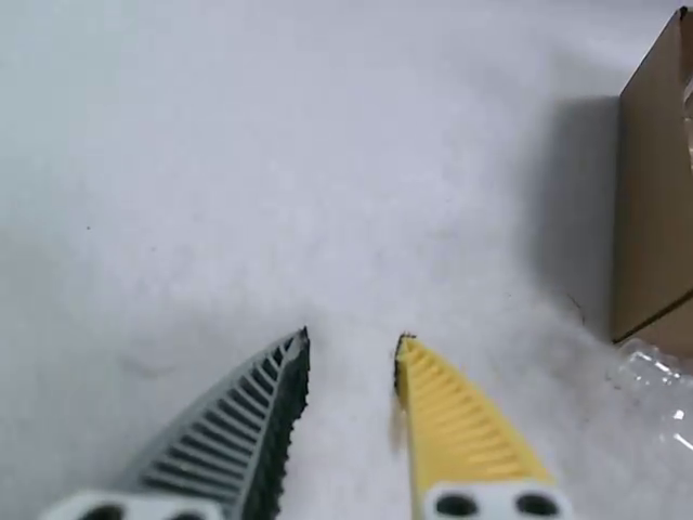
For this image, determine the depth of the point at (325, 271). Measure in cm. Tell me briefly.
Estimated at 18.4 cm.
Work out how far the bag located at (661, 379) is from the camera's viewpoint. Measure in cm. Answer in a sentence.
The bag located at (661, 379) sits about 17.5 cm away.
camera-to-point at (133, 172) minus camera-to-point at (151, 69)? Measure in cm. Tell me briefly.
Something like -3.4 cm.
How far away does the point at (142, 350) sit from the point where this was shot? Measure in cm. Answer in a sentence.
The camera is 16.1 cm from the point at (142, 350).
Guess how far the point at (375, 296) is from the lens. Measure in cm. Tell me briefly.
Somewhere near 18.1 cm.
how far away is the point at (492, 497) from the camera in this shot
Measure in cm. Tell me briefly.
Maybe 7.8 cm.
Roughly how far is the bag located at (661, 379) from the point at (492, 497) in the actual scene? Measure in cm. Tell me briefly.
About 13.2 cm, straight-line.
